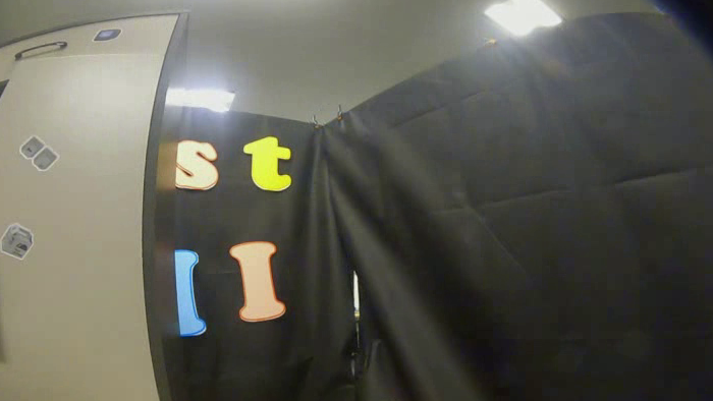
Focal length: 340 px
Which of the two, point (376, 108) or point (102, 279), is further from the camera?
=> Point (376, 108)
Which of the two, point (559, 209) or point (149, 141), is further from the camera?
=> Point (559, 209)
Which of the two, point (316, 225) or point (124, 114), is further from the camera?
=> Point (316, 225)
